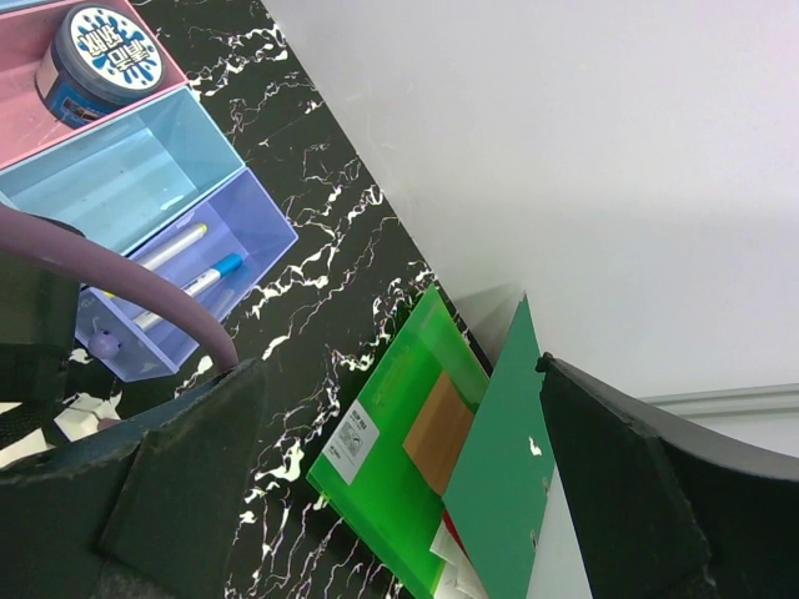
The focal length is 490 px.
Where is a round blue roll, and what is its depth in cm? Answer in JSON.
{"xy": [100, 56], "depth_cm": 32.7}
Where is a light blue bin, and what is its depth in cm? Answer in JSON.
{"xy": [137, 175], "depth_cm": 40.2}
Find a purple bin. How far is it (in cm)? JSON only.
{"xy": [186, 268], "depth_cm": 41.8}
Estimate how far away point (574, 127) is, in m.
0.510
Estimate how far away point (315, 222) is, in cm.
55.4
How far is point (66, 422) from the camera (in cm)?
21.5
